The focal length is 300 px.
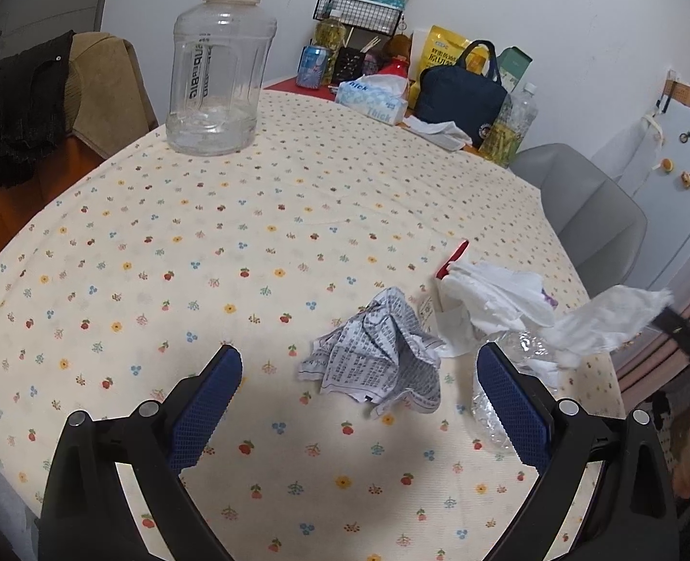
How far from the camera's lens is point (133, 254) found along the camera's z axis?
0.18 meters

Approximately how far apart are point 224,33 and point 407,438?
0.37 metres

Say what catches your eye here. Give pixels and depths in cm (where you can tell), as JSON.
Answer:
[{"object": "fridge", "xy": [686, 187]}, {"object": "crumpled newspaper ball", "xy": [382, 351], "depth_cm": 14.1}]

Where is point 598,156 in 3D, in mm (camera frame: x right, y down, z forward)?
(1063, -508, 822)

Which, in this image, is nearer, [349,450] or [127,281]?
[349,450]

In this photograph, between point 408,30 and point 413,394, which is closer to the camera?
point 413,394

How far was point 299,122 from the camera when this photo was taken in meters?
0.43

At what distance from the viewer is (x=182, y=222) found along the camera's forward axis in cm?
21.9

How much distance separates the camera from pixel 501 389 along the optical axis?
3.38 inches

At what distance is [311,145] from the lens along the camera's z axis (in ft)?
1.23

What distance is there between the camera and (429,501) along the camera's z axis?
129 mm

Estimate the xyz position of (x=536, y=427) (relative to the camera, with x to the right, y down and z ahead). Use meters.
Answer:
(0.051, 0.041, 0.061)

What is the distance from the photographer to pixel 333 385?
157 millimetres

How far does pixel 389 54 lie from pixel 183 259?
2.988ft

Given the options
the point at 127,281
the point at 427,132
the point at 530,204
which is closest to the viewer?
the point at 127,281

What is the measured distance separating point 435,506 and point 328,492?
0.06 metres

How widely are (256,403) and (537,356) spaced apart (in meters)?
0.18

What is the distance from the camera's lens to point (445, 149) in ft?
1.74
